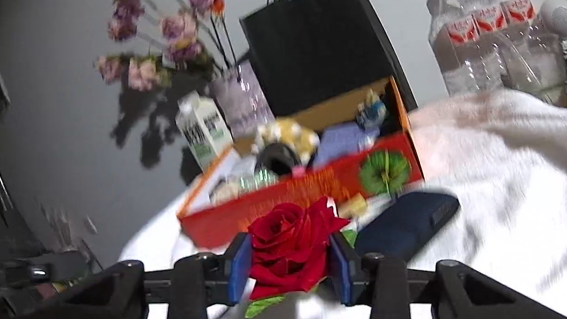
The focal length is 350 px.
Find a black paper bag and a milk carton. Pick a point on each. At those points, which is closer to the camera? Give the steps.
Black paper bag: pixel (317, 34), depth ≈ 59.3 cm
Milk carton: pixel (204, 131), depth ≈ 70.8 cm
Comparison: 59.3 < 70.8
Answer: black paper bag
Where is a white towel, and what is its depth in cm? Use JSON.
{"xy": [543, 196], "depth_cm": 22.2}
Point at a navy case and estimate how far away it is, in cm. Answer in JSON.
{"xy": [405, 228], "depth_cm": 24.7}
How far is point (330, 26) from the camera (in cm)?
57.5
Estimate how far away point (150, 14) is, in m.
0.835
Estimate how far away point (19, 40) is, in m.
1.190
